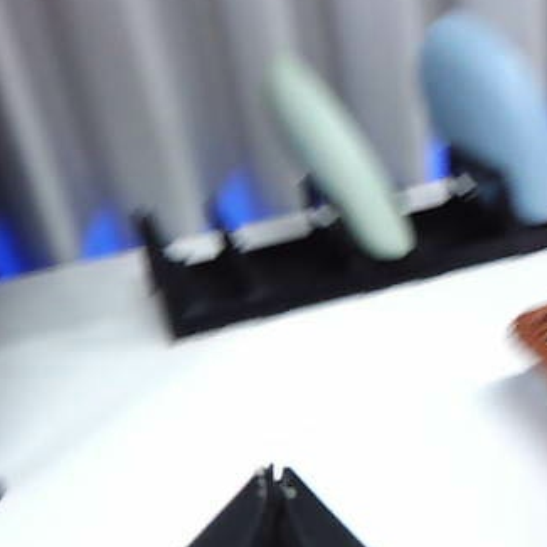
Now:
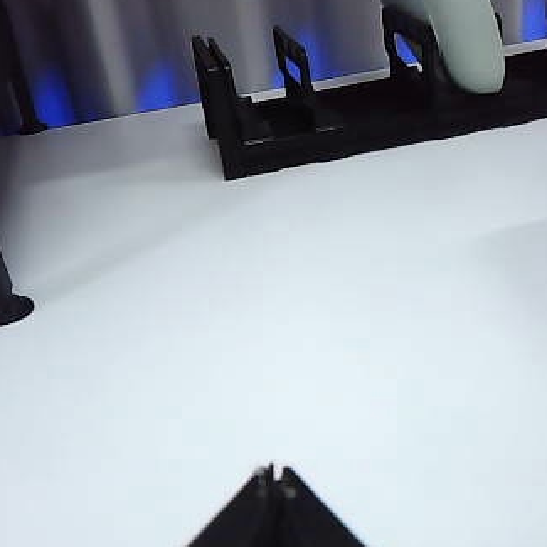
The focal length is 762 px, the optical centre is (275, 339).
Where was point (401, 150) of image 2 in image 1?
[326, 308]
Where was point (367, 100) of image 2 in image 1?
[292, 260]
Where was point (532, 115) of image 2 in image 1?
[441, 269]
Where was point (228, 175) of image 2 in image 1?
[174, 334]
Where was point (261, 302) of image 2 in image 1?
[210, 484]
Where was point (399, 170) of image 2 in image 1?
[325, 332]
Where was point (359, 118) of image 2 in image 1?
[287, 280]
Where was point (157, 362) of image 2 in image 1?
out of view
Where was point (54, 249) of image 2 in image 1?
[15, 429]
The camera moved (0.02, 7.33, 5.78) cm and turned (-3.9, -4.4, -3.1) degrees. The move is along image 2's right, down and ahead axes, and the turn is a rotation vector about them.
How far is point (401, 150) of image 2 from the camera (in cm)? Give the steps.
Match in image 1: (326, 308)
Lens distortion: small
Corrected for the turn = (326, 308) rotated by (3.9, 4.4, 3.1) degrees = (389, 260)
Disparity in y = 260 - 150 = 110 px
Pixels from centre = 260 - 339 = -79 px
Depth = (focal length * move down - pixels from centre * move ahead) / disparity = (762 * 7.33 - (-79) * 5.78) / 110 = (5585.46 - (-456.62)) / 110 = 6042.08 / 110 = 54.9 cm
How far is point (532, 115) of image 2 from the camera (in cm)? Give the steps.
Match in image 1: (441, 269)
Lens distortion: small
Corrected for the turn = (441, 269) rotated by (3.9, 4.4, 3.1) degrees = (510, 225)
Disparity in y = 225 - 115 = 110 px
Pixels from centre = 225 - 339 = -114 px
Depth = (focal length * move down - pixels from centre * move ahead) / disparity = (762 * 7.33 - (-114) * 5.78) / 110 = (5585.46 - (-658.92)) / 110 = 6244.38 / 110 = 56.8 cm
